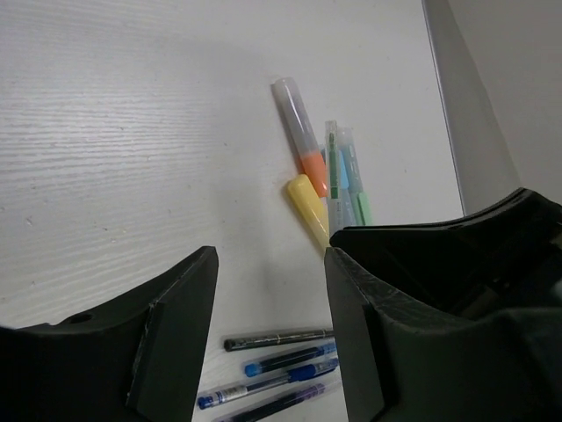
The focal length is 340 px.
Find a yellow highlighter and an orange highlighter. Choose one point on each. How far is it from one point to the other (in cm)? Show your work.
Yellow highlighter: at (301, 191), depth: about 31.0 cm
Orange highlighter: at (285, 90), depth: about 31.9 cm
Offset across the image: about 9.6 cm
Depth offset = 31.9 - 31.0 = 0.9 cm
Total distance = sqrt(offset across the image^2 + depth offset^2) = sqrt(9.6^2 + 0.9^2) = 9.6 cm
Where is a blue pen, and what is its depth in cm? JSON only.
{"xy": [305, 373], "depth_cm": 30.5}
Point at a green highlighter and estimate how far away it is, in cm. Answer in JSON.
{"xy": [360, 202], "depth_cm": 37.0}
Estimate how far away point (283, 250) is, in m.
0.311
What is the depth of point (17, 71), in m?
0.190
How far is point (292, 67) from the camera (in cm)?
34.4
